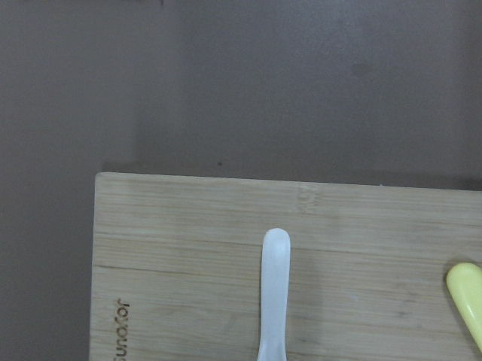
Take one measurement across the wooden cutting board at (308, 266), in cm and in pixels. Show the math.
Actual span: about 22.8 cm
Endpoints: (93, 266), (448, 266)
Apparent span = 448 - 93 = 355 px
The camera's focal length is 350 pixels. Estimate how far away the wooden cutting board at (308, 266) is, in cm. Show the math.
Depth = focal length * actual span / apparent span = 350 * 22.8 / 355 = 22.5 cm
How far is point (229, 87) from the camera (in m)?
0.239
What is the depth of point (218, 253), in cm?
22.7
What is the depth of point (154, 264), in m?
0.232
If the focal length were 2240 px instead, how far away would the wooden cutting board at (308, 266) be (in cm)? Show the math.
Depth = focal length * actual span / apparent span = 2240 * 22.8 / 355 = 143.9 cm
